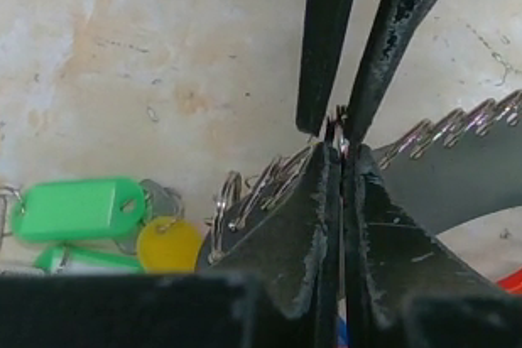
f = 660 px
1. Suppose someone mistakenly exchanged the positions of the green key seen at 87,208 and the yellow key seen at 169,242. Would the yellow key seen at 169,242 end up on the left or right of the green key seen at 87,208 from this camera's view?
left
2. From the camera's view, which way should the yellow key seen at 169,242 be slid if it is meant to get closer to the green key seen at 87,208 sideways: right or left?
left
